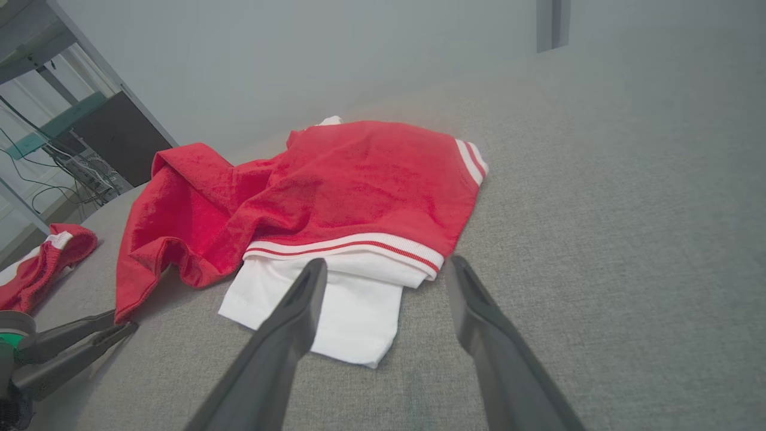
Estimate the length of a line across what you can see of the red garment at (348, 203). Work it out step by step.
True size: about 29.0 cm
Opposite edges: (122, 238), (479, 183)
Apparent size = sqrt((479 - 122)^2 + (238 - 183)^2) = 361 px
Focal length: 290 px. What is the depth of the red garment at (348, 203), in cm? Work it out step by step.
Depth = focal length * true size / apparent size = 290 * 29.0 / 361 = 23.3 cm
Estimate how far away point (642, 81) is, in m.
0.262
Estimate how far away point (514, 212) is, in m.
0.199
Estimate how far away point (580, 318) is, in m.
0.146
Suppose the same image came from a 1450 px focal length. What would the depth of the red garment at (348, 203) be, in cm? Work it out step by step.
Depth = focal length * true size / apparent size = 1450 * 29.0 / 361 = 116.5 cm
